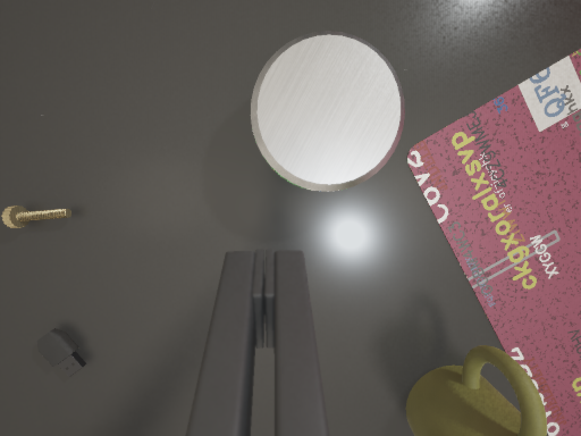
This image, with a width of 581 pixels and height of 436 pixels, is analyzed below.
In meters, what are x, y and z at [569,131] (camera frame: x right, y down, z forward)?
(0.187, -0.058, 0.189)

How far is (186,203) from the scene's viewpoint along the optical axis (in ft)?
0.621

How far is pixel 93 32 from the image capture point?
0.576 feet

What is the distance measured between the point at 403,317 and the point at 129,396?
0.205 meters

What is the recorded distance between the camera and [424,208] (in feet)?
0.635

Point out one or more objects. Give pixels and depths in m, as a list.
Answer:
- can (327,111): 0.151 m
- mug (474,401): 0.174 m
- bolt (23,216): 0.178 m

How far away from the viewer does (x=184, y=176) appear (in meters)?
0.187

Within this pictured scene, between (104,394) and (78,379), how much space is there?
21 millimetres

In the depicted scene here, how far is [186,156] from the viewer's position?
186 millimetres

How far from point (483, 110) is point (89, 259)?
282 mm

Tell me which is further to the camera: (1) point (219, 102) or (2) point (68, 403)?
(2) point (68, 403)

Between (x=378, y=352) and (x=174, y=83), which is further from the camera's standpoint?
(x=378, y=352)

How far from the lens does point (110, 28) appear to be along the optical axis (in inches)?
6.92

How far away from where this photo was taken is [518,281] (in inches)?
7.88

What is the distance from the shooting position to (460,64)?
0.183 meters

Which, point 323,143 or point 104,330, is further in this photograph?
point 104,330

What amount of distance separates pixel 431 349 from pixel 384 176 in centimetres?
13.0

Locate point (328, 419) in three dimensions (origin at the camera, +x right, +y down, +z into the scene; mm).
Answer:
(28, 150, 210)
